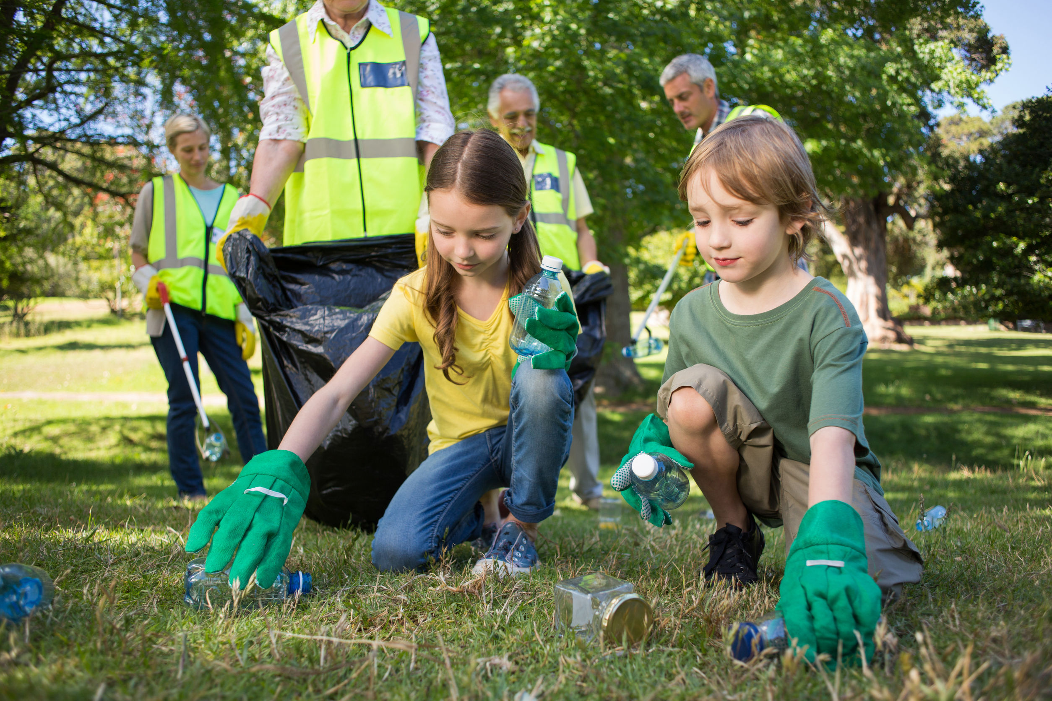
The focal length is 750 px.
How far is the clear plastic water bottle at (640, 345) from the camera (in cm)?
403.9
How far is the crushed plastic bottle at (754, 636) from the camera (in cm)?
141.6
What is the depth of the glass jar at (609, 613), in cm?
153.5
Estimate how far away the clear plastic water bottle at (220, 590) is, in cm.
174.3
